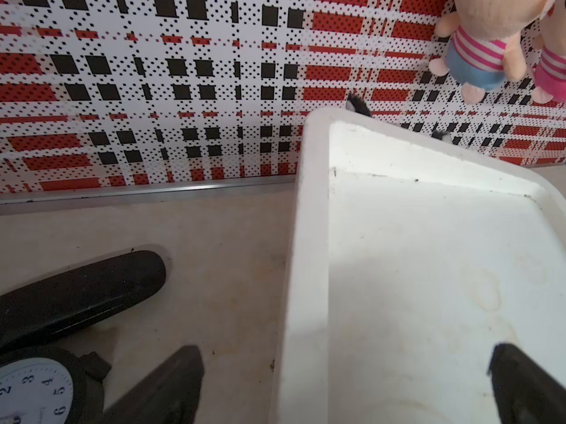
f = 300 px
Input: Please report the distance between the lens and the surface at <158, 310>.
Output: Roughly 37.1 cm.
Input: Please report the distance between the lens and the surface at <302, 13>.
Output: Roughly 35.0 cm.
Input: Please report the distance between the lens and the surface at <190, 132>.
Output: Roughly 45.8 cm.
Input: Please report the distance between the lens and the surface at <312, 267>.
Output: Roughly 11.1 cm.
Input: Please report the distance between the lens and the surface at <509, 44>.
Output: Roughly 29.0 cm.
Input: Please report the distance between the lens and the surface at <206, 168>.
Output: Roughly 50.8 cm.
